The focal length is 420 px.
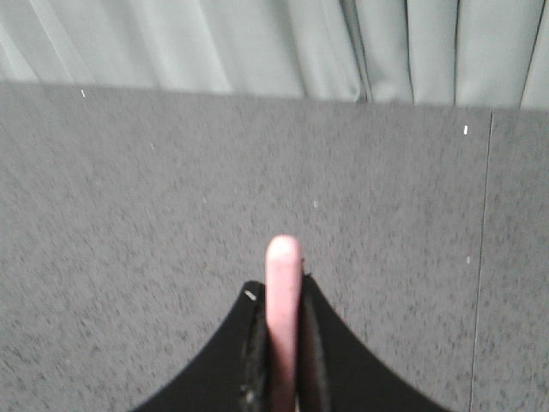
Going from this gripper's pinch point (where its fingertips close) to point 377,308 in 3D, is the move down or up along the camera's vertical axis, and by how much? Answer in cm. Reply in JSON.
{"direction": "down", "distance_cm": 5.8}

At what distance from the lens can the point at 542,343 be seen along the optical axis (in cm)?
29.6

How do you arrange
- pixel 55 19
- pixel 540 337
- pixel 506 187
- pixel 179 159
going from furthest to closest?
pixel 55 19, pixel 179 159, pixel 506 187, pixel 540 337

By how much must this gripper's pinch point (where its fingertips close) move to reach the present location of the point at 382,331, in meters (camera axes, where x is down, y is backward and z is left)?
(0.071, -0.206, -0.081)

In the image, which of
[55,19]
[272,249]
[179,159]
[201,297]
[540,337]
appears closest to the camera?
[272,249]

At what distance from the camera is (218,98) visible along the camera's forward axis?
63.5 centimetres

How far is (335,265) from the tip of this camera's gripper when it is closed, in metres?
0.27

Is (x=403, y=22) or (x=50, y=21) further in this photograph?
(x=50, y=21)

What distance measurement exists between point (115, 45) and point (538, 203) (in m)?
0.61

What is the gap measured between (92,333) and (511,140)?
1.501 feet

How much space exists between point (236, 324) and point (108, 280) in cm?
35.6

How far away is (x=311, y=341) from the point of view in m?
0.08

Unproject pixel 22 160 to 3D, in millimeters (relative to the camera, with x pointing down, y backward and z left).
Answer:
(-51, -602, 352)

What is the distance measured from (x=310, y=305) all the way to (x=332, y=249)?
0.980 feet

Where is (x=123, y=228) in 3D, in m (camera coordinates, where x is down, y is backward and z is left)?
(0.035, -0.458, 0.160)

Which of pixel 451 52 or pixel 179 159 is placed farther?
pixel 179 159

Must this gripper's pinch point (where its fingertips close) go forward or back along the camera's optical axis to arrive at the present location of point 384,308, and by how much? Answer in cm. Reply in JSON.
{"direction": "forward", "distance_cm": 22.0}

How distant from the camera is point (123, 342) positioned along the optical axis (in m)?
0.35

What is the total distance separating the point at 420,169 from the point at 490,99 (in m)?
0.14

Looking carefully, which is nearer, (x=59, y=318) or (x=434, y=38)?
(x=59, y=318)

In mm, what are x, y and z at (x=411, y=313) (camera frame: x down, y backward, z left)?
(91, -329, -108)

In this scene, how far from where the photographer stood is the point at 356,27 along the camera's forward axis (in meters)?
0.49

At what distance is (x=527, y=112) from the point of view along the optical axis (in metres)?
0.49

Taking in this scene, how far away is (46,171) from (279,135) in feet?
1.03

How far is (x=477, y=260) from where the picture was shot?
1.165ft

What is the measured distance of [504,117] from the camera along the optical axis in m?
0.49

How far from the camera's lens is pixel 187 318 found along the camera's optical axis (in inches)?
14.17
